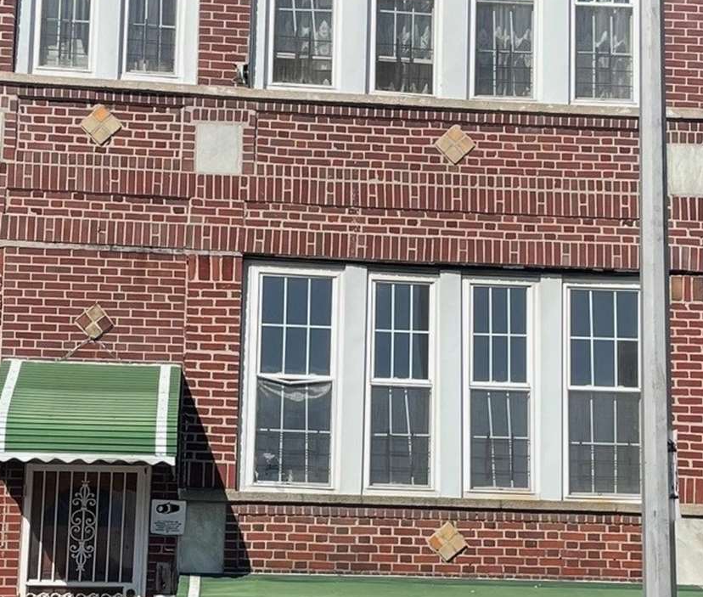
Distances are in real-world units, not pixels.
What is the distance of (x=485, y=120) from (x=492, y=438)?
2.71 metres

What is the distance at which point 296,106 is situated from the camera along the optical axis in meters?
13.9

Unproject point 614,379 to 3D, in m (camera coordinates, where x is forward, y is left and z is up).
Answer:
(13.81, -2.20, -0.68)

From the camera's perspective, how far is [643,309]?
900cm

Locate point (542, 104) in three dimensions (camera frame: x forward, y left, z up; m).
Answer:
(14.06, -1.62, 1.64)

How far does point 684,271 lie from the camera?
1391 cm

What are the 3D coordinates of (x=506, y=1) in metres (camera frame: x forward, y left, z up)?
(14.39, -1.34, 2.58)

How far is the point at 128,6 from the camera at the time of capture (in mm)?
14054

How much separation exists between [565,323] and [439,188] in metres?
1.54

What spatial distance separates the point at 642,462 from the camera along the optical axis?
916 centimetres

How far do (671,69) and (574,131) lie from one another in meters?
1.08

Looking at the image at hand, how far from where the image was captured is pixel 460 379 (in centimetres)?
1363

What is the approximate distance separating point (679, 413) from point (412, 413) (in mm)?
2218

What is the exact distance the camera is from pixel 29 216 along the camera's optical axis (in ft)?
43.8

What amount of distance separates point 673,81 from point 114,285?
16.8ft

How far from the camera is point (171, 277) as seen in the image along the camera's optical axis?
13.4 metres

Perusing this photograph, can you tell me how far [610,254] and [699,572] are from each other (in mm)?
2723

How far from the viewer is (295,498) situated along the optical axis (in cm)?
1319
